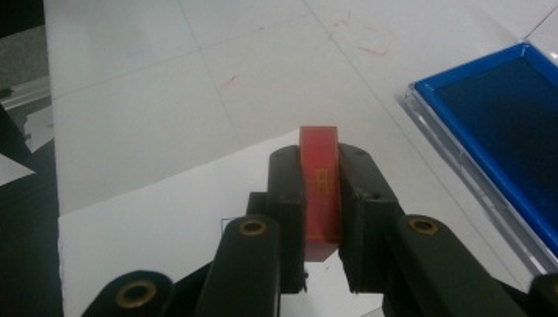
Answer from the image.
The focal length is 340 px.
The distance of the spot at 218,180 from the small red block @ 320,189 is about 111 mm.
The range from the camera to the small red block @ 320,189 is 92 mm.
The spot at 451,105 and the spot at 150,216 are 178 mm apart.
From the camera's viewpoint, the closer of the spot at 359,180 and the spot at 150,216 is the spot at 359,180.
